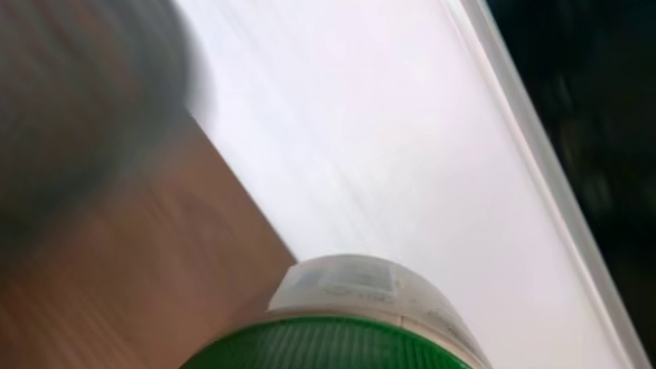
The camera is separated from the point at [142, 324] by 0.518 m.
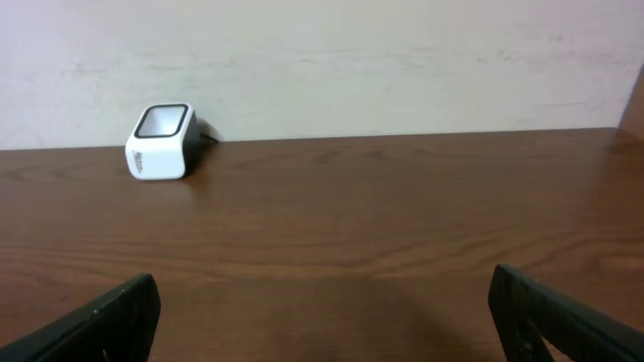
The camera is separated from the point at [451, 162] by 0.504 m.
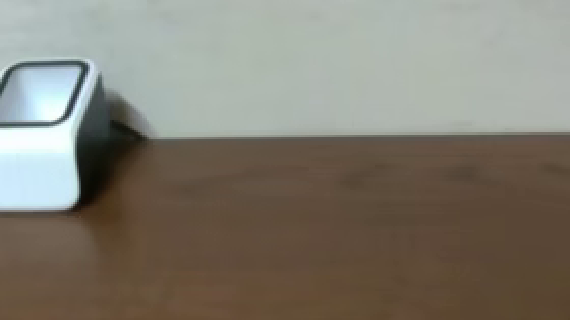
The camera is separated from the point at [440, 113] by 0.595 m.
